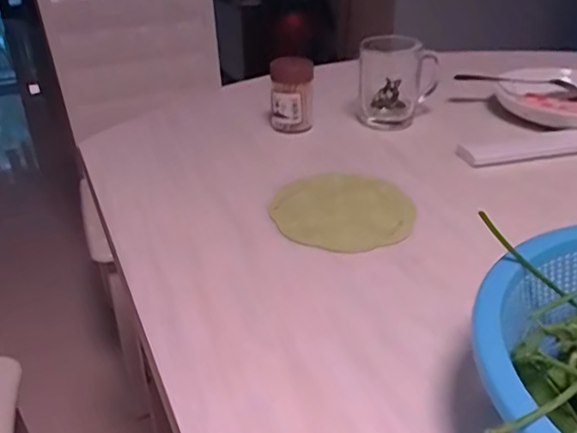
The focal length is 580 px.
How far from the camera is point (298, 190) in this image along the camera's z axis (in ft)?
1.85

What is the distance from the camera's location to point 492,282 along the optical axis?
31.1 cm

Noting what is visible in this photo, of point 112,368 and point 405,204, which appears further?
point 112,368

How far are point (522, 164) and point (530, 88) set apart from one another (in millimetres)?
203

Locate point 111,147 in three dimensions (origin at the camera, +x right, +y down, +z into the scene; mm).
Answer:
(-230, -90, 757)

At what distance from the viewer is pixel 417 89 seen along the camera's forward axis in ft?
2.31

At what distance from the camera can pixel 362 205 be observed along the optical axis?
0.54m

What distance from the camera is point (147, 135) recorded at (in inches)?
29.92

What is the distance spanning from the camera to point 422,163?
29.69 inches

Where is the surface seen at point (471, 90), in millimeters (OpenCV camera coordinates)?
(241, -166, 768)

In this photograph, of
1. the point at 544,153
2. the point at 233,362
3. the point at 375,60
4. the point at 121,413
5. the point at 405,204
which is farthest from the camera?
the point at 121,413

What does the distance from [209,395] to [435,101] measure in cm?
54.4

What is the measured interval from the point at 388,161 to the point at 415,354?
16.32 inches

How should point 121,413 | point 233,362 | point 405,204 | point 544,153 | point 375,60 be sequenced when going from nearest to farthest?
point 233,362 < point 405,204 < point 544,153 < point 375,60 < point 121,413

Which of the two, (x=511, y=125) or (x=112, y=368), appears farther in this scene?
(x=112, y=368)

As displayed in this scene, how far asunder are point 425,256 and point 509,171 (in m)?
0.19

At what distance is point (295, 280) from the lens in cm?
40.9

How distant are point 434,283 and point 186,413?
21.6cm

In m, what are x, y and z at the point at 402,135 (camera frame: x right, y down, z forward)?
(0.146, -0.104, 0.749)

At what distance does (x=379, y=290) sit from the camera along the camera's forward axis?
42.4 cm

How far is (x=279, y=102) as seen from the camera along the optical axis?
0.66 m

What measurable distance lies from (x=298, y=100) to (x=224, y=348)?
37.1cm

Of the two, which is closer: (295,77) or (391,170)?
(295,77)
